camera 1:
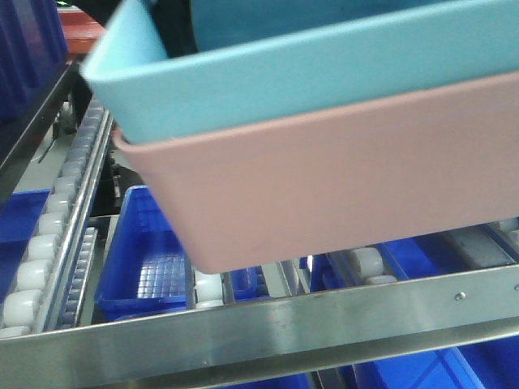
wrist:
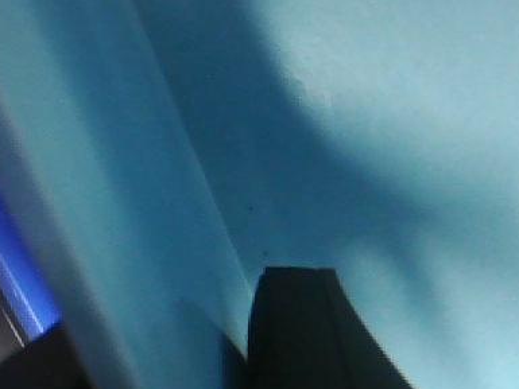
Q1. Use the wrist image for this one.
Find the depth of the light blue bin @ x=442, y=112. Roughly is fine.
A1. approx. 13cm

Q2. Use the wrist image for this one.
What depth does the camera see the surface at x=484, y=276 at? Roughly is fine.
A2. approx. 15cm

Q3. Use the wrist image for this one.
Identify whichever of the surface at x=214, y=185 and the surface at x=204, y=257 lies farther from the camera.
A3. the surface at x=214, y=185

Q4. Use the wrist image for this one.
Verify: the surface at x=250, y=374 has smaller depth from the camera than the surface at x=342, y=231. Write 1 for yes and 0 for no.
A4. 1

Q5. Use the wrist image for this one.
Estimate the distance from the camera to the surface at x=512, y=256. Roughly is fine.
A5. approx. 14cm

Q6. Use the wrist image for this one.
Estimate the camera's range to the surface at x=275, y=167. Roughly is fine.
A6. approx. 14cm

